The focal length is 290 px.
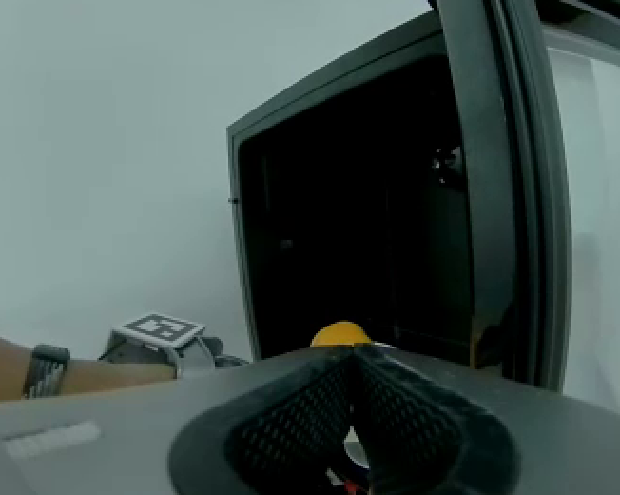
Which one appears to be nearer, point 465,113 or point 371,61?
point 465,113

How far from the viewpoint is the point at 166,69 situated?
552 mm

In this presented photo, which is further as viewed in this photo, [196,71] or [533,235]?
[196,71]

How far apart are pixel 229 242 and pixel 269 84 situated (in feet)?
1.400

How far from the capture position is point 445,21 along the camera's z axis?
0.336 ft

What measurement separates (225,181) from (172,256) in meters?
0.206

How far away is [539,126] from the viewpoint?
0.265ft

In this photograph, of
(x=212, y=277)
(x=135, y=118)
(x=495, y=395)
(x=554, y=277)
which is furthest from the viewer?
(x=212, y=277)

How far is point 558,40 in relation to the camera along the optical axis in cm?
9.3

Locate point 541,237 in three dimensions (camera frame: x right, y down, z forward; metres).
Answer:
(0.088, -0.002, 0.089)

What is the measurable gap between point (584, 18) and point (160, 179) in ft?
2.244

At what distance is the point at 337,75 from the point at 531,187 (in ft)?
0.614

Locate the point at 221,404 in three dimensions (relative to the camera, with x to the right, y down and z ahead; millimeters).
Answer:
(-24, 41, 72)

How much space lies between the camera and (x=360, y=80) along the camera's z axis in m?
0.198

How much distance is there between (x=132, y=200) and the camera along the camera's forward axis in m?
0.554

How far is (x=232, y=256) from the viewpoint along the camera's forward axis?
0.693 metres

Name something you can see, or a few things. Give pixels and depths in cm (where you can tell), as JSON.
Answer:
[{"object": "black fridge", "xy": [339, 208], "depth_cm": 48.0}, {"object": "round orange-yellow food", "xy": [339, 337]}]

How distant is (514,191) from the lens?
9.2cm
